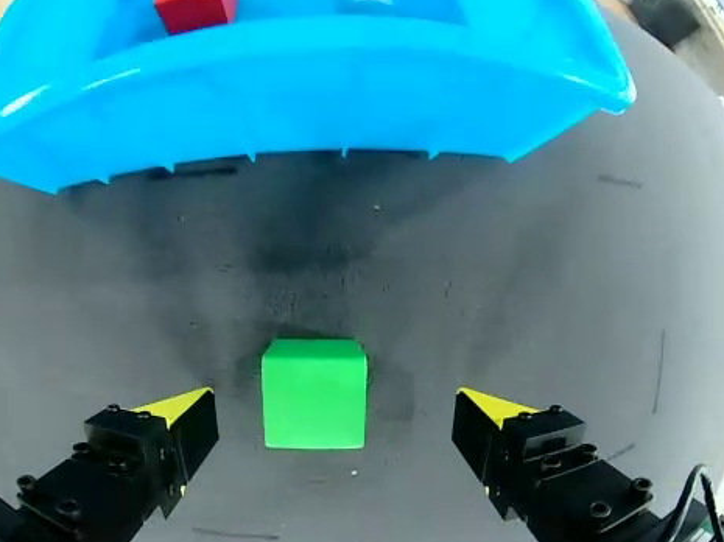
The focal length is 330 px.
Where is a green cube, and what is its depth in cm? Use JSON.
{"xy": [313, 380], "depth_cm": 8.8}
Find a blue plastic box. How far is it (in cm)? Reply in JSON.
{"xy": [432, 35], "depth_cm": 5.0}
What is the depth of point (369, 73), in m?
0.065
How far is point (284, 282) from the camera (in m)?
0.118
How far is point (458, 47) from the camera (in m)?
0.052
